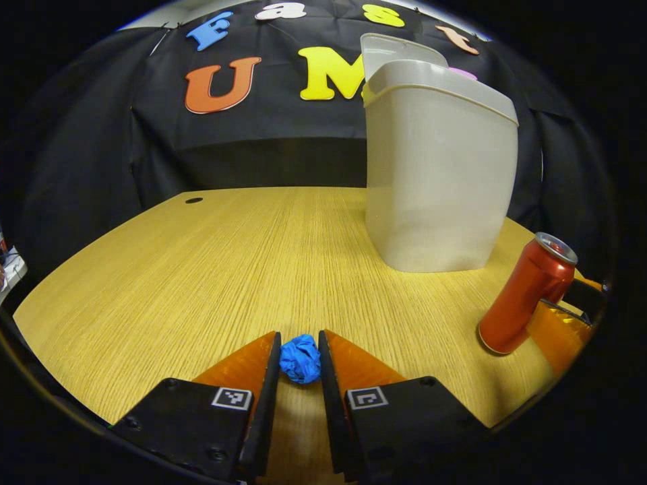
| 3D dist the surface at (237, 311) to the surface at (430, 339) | 7.0 in |
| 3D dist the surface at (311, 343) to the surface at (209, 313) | 4.3 in |
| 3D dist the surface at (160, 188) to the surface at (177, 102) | 15.2 in |
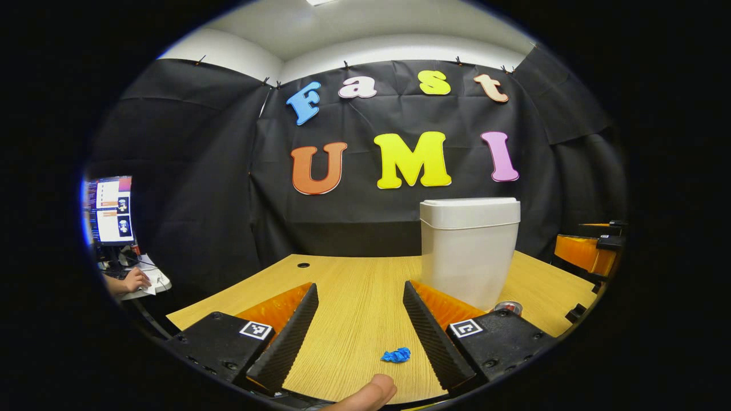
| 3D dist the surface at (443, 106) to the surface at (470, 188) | 20.2 in |
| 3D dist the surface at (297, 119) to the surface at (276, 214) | 23.5 in |
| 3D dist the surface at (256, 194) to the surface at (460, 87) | 53.4 in |
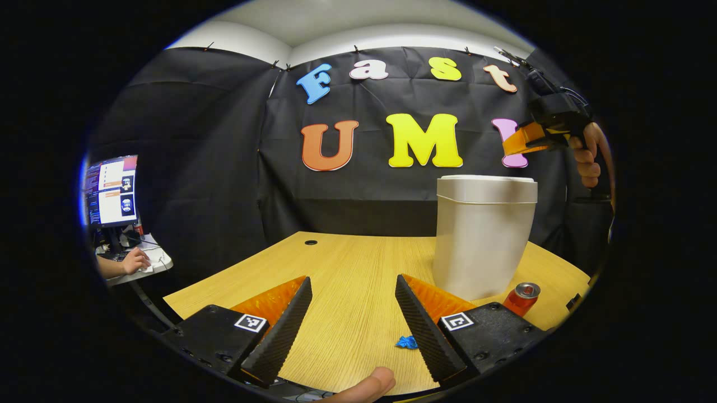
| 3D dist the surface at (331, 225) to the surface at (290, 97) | 33.6 in |
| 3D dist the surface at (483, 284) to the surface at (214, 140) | 42.2 in |
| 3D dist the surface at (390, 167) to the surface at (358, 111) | 14.6 in |
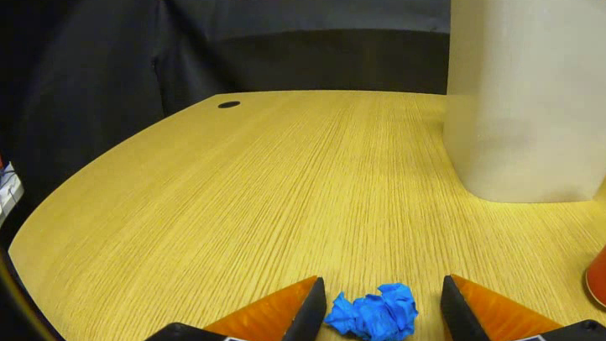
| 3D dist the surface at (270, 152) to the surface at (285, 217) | 5.3 in |
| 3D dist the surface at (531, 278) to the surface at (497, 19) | 8.3 in |
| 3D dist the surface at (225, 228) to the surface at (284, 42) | 23.1 in |
